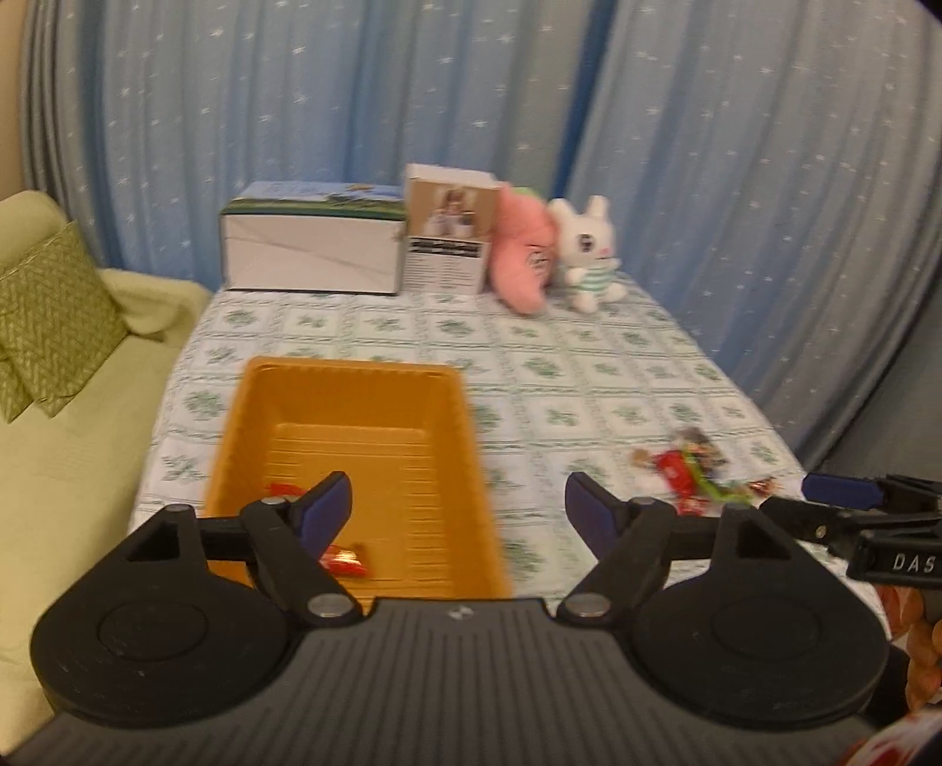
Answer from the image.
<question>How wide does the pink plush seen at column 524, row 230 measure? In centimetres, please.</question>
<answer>around 10.6 cm</answer>
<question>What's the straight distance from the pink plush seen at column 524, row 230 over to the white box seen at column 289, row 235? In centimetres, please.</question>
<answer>around 36.7 cm</answer>
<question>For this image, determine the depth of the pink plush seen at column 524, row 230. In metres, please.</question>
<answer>around 0.684 m</answer>
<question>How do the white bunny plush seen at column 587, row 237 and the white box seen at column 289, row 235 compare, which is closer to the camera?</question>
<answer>the white box</answer>
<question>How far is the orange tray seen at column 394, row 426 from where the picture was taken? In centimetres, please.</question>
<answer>around 45.3 cm</answer>
